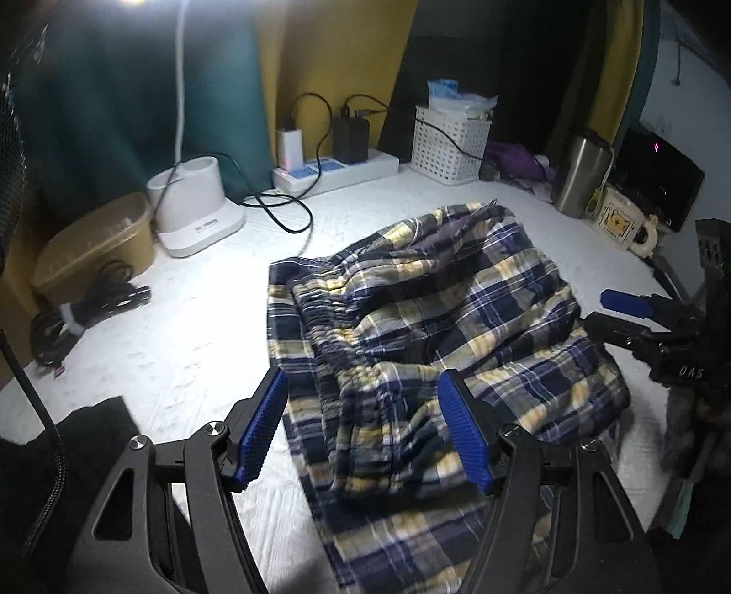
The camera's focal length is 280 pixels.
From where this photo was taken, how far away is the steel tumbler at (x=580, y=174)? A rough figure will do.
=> approximately 32 centimetres
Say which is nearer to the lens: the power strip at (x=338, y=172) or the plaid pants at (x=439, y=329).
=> the plaid pants
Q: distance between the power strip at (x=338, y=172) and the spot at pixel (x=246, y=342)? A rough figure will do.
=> approximately 27 centimetres
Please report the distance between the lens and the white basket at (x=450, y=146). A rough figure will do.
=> approximately 35 centimetres
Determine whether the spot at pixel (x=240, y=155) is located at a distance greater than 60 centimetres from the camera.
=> nope
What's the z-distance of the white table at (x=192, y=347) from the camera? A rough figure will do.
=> approximately 18 centimetres
